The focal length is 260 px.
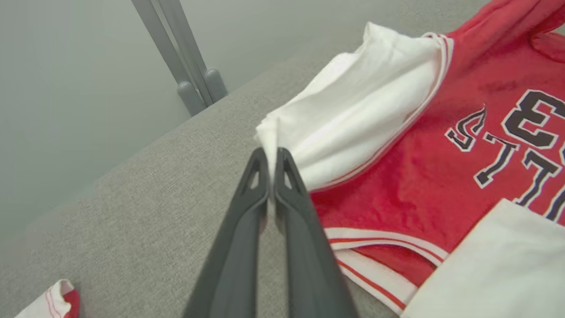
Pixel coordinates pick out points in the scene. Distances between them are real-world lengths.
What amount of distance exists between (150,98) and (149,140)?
111 millimetres

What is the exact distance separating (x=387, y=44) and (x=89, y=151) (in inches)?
24.15

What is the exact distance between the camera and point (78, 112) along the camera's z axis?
1.533ft

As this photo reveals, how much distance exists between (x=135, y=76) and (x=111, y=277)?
1.414 ft

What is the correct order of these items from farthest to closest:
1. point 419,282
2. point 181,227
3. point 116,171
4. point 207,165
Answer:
point 116,171, point 207,165, point 181,227, point 419,282

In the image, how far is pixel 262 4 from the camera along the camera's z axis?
1.927 feet

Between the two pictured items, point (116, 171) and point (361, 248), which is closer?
point (361, 248)

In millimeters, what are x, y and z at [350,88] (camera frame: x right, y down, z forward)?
(34, -36, 133)

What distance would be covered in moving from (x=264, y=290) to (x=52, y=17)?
0.506m

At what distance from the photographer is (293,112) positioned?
0.404 feet

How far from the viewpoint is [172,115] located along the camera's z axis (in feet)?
2.006

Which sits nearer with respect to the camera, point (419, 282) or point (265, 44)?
point (419, 282)

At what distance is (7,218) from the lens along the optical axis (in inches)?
18.97

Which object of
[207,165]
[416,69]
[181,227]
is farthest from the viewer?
[207,165]

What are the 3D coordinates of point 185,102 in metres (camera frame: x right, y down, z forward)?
(-0.237, -0.138, 0.610)

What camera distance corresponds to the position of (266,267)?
197 mm

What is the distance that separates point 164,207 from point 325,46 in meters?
0.323

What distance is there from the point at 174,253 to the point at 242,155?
11.2cm

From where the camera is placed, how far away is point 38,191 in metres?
0.498

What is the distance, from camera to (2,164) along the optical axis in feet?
1.400

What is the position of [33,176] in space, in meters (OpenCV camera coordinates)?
(-0.501, 0.038, 0.476)

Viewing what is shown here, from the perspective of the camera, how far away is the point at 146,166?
28.8cm

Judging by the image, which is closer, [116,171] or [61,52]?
[116,171]
